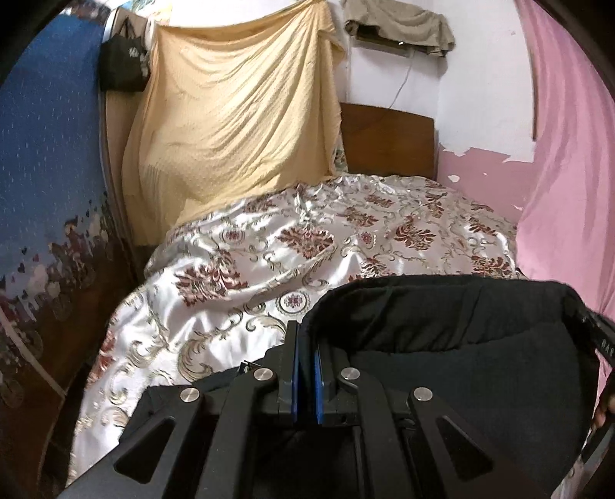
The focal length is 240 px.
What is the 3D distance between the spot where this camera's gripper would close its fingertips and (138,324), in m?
0.352

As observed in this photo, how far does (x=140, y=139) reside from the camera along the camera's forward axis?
80.0 centimetres

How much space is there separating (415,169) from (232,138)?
123.0 centimetres

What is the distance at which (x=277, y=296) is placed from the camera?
0.448 metres

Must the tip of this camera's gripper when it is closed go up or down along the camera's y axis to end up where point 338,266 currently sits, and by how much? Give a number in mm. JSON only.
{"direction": "up", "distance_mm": 36}

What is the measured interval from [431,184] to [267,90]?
1146 millimetres

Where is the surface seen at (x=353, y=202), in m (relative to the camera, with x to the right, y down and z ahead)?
(0.223, -0.290, 1.016)

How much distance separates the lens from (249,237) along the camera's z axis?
1.966 feet

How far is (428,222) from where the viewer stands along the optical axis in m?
0.785

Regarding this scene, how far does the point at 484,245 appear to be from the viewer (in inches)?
25.14

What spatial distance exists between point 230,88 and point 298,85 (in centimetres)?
35.8

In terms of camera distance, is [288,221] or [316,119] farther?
[316,119]

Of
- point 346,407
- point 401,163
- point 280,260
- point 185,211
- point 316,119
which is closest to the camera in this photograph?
point 346,407

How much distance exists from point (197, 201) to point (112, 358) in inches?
30.59

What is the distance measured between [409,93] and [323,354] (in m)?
1.843

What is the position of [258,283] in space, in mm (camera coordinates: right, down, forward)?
(-90, 31, 466)

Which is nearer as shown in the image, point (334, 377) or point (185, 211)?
point (334, 377)

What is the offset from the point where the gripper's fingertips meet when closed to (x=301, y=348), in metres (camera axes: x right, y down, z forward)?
(-0.001, 0.000, -0.033)

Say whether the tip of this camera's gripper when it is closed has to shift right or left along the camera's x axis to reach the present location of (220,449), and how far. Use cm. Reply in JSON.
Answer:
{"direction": "left", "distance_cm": 2.1}

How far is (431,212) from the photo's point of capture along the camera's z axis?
2.795 feet

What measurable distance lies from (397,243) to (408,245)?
37mm

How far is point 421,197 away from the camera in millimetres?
1093

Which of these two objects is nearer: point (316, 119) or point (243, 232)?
point (243, 232)

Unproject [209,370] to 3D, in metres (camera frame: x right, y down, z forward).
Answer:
(-0.135, 0.149, 0.300)

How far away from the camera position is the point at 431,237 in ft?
2.243

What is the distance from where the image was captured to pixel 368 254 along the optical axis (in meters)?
0.589

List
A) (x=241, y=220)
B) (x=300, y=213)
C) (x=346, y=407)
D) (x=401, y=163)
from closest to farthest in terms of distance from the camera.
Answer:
(x=346, y=407) < (x=241, y=220) < (x=300, y=213) < (x=401, y=163)
